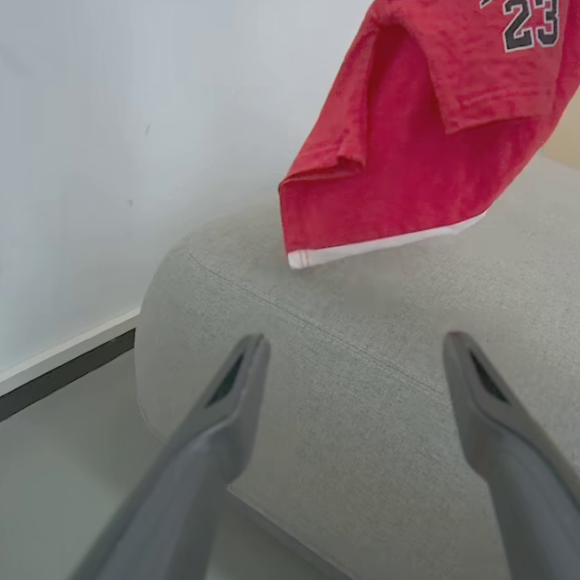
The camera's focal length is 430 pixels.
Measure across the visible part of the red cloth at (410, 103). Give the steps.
Real span ≈ 15.0 cm
Edges: (341, 68), (527, 162)
Apparent span = √((527 − 341)² + (162 − 68)²) = 208 px
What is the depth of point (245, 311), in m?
0.371
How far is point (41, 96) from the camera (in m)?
0.438
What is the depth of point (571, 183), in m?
0.775
